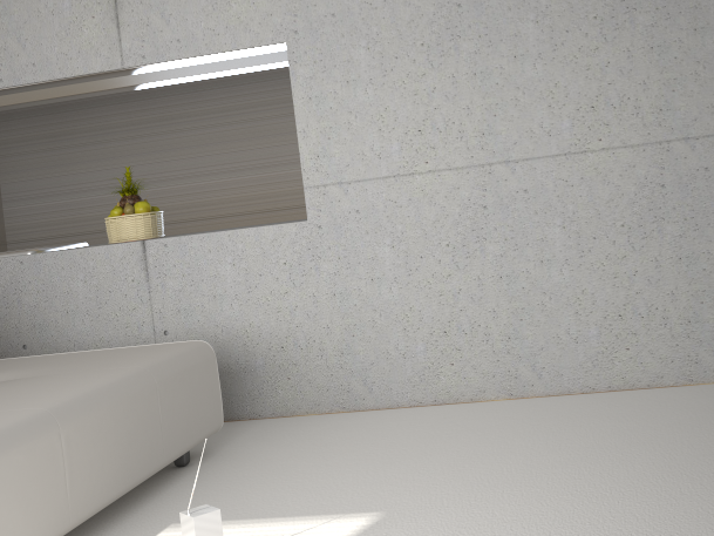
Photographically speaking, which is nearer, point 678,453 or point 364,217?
point 678,453

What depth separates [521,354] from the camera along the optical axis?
17.3ft

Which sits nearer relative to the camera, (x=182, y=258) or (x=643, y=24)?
(x=643, y=24)

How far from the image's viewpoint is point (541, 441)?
14.4ft

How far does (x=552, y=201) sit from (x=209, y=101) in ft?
17.7

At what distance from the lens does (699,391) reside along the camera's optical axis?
493 centimetres

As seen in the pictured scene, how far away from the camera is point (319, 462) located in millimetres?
4509

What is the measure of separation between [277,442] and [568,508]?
185cm

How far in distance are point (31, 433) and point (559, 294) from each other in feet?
9.02

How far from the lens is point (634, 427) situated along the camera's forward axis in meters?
4.41

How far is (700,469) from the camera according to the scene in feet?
12.2

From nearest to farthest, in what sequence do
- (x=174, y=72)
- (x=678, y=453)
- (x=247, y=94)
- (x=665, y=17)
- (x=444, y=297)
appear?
(x=678, y=453) → (x=665, y=17) → (x=444, y=297) → (x=174, y=72) → (x=247, y=94)

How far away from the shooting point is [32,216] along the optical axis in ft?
34.0

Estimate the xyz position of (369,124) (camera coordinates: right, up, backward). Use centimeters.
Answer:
(7, 74, -534)

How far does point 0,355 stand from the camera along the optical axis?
19.5 feet

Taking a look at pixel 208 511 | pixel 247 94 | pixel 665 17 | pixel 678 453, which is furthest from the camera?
pixel 247 94

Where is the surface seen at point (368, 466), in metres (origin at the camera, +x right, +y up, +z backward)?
(0.05, -0.80, -4.34)

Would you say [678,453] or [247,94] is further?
[247,94]

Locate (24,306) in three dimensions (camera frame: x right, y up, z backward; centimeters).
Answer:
(-187, -21, -589)

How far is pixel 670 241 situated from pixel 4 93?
150 inches

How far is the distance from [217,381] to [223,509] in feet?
3.45

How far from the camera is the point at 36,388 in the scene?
160 inches

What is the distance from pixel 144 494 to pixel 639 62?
9.94 feet
